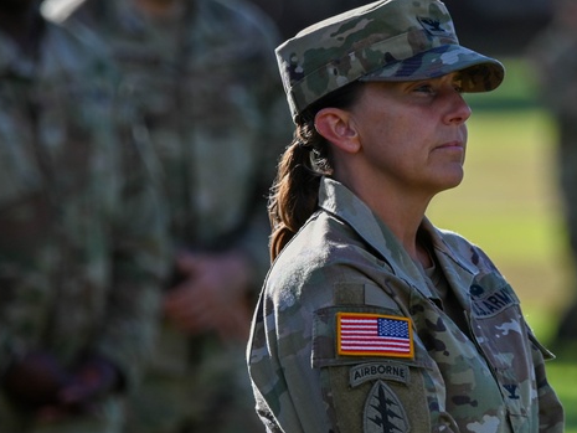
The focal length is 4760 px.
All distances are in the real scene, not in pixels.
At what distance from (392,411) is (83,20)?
7225 mm

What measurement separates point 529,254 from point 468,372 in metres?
42.5

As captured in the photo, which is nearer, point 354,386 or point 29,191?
point 354,386

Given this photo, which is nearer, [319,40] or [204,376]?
[319,40]

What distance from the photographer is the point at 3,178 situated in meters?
12.8

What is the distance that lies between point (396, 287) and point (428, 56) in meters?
0.43

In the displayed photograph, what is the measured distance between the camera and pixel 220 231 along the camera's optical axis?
50.2ft

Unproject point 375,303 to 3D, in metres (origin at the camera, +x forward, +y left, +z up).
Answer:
(8.35, -0.15, -0.15)

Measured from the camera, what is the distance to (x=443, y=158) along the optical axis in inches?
340

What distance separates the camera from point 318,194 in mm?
9001

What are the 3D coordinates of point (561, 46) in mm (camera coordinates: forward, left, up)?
(35048, -2012, 1253)

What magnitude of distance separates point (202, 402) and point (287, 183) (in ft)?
18.9

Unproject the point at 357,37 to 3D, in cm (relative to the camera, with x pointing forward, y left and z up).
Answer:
(861, -13, 32)

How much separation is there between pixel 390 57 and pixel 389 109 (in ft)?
0.38

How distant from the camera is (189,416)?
14820 millimetres

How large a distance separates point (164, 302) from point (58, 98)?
175 centimetres

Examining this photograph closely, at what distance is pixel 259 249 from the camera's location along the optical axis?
599 inches

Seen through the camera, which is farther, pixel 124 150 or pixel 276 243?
pixel 124 150

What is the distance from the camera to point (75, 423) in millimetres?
12951

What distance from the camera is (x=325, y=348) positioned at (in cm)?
827

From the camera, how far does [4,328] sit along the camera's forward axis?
503 inches
